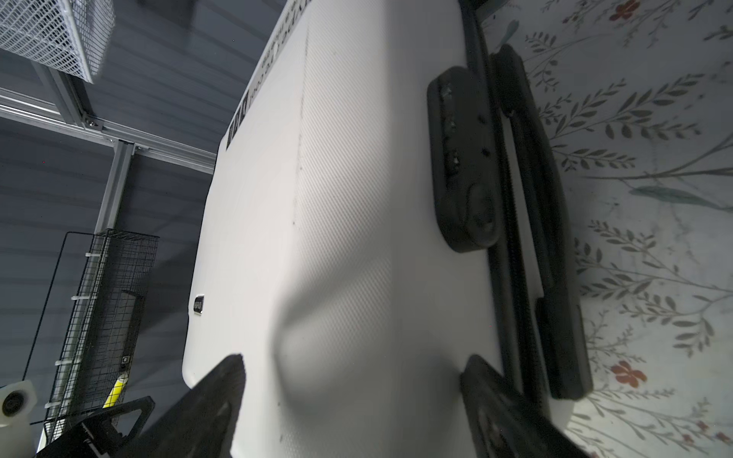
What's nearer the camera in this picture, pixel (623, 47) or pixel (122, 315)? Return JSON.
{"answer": "pixel (623, 47)"}

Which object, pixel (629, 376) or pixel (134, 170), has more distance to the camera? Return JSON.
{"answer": "pixel (134, 170)"}

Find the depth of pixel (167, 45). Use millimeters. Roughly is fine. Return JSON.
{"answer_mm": 407}

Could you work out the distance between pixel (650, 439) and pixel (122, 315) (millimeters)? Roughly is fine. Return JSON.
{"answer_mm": 743}

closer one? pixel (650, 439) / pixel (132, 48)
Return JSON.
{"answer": "pixel (650, 439)"}

